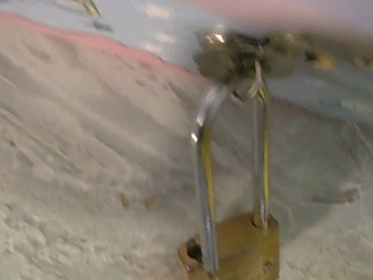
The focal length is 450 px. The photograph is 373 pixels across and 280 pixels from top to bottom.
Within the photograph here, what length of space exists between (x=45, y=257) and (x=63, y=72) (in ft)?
0.169

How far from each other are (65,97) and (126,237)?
45mm

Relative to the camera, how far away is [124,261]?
0.132 meters

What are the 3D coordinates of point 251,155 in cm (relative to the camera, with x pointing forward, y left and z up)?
(15.5, -2.2, -0.5)

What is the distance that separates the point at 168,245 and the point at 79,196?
34 mm

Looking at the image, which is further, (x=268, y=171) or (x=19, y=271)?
(x=268, y=171)

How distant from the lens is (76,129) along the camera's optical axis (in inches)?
4.79

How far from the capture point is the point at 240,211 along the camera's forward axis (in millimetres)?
155

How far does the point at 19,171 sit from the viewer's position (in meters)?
0.114

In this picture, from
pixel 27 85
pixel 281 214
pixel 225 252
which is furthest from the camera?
pixel 281 214

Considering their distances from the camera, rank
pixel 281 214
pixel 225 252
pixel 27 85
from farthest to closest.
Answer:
1. pixel 281 214
2. pixel 225 252
3. pixel 27 85

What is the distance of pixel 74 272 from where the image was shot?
0.406ft

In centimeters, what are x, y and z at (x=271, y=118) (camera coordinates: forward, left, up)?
(15.9, -2.9, 0.7)

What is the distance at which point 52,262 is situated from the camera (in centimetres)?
12.0

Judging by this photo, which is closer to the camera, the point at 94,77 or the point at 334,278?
the point at 94,77

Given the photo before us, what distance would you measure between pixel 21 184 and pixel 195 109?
59 millimetres

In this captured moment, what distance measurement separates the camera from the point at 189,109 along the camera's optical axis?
14.1 centimetres

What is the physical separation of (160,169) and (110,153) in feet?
0.058

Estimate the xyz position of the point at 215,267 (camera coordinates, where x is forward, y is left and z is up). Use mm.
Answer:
(133, -8, -38)

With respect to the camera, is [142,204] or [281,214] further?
[281,214]

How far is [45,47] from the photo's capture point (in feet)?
0.378

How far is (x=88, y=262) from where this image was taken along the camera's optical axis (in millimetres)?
126
